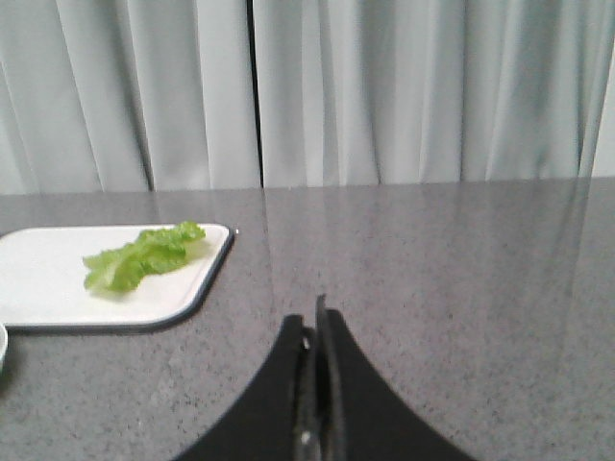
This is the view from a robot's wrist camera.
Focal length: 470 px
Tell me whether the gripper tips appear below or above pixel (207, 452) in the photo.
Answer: Above.
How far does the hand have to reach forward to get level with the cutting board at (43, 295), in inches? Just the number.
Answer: 12.6
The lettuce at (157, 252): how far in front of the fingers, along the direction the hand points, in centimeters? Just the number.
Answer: 37.6
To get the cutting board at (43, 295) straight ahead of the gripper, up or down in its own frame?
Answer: down
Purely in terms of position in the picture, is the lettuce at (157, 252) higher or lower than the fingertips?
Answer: Higher.
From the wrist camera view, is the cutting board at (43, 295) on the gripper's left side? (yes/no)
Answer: Yes.
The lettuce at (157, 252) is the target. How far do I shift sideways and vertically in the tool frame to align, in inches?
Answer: 6.6 left and 5.7 down
